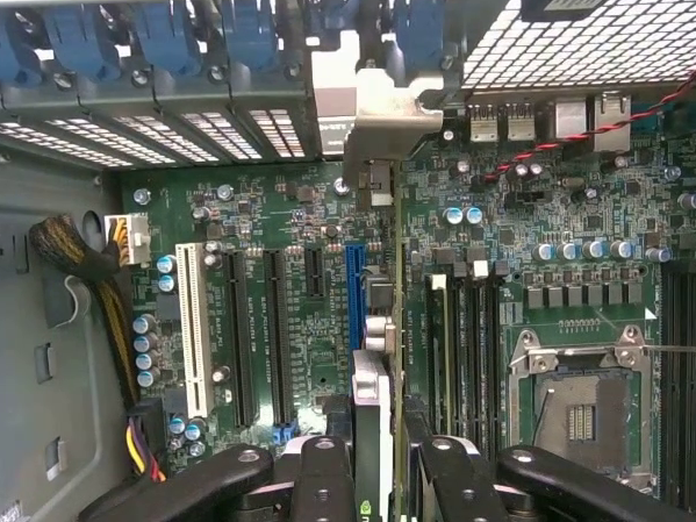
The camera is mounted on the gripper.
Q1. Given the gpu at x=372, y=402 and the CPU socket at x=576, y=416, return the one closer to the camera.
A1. The gpu.

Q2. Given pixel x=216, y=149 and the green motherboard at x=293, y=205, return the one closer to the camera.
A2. Pixel x=216, y=149.

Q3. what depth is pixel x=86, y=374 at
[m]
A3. ~0.201 m.

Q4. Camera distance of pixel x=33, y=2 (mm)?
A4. ~81 mm.

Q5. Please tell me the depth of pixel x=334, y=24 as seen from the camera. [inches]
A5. ~4.5 in.

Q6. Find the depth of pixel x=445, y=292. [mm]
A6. ~206 mm.

